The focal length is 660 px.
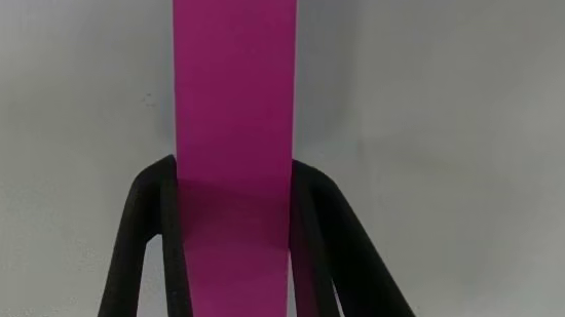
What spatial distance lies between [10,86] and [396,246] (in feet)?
0.277

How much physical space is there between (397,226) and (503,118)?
0.029m

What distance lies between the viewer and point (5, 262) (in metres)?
0.130

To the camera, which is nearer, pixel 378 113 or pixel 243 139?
pixel 243 139

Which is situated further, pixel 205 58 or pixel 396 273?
pixel 396 273

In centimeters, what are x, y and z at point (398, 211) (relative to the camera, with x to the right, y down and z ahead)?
(2.3, 1.1, 14.0)

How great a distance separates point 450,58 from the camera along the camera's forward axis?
0.441ft

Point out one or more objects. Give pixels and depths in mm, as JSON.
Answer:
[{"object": "pink strip", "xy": [235, 50], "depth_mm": 105}]

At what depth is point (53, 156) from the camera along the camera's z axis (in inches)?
5.00

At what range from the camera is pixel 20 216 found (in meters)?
0.129

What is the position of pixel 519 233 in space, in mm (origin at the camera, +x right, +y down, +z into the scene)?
(49, 16, 145)

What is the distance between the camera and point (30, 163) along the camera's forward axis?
0.416 ft

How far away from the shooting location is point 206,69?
4.15 inches

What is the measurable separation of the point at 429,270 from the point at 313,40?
5.5cm

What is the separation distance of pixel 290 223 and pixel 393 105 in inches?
1.38

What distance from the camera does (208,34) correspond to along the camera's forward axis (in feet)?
0.341

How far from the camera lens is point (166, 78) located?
127 mm
